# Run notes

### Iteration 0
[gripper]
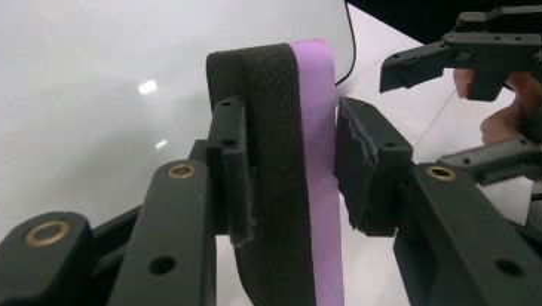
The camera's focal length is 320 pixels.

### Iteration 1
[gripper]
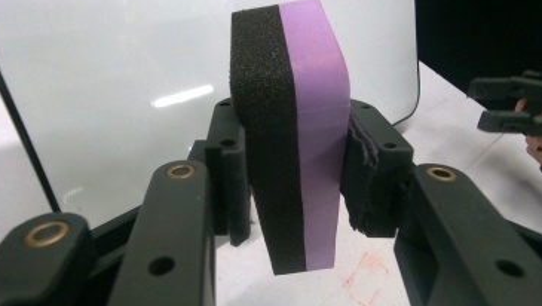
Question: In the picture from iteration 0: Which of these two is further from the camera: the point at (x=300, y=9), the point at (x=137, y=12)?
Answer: The point at (x=300, y=9)

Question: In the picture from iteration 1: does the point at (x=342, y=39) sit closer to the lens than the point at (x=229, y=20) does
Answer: No

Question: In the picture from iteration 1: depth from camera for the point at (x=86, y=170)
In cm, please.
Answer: About 17.1 centimeters

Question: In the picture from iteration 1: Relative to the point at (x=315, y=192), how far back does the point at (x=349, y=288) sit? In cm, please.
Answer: About 15.0 centimeters

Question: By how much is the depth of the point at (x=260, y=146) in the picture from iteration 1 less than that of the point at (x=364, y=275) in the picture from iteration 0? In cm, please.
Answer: 11.5 centimeters

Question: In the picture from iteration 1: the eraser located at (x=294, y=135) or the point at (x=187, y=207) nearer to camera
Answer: The point at (x=187, y=207)

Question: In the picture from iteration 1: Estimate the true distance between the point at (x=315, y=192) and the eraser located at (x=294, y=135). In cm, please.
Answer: About 2.3 centimeters

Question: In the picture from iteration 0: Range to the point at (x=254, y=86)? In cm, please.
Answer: About 9.6 centimeters

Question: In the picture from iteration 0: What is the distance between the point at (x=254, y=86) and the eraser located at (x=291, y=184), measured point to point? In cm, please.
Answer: About 3.3 centimeters

